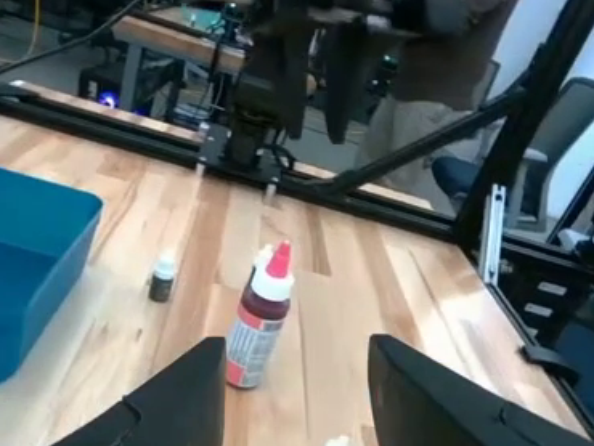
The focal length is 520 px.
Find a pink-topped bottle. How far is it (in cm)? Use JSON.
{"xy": [259, 316], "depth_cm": 36.8}
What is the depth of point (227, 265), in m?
0.564
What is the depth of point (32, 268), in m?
0.455
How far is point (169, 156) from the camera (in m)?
0.777
